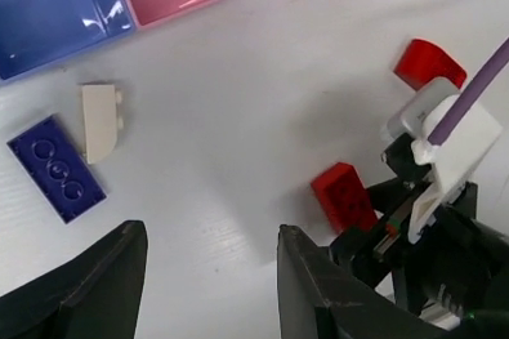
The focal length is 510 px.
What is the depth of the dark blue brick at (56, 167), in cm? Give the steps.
True size ≈ 6.3 cm
Opposite edges: (29, 129), (86, 211)
Apparent size = √((86 - 29)² + (211 - 129)²) = 100 px
Distance = focal length · true size / apparent size = 510 · 6.3 / 100 = 32.1 cm
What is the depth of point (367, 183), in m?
0.42
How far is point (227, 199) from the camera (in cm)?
38.0
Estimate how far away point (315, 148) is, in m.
0.40
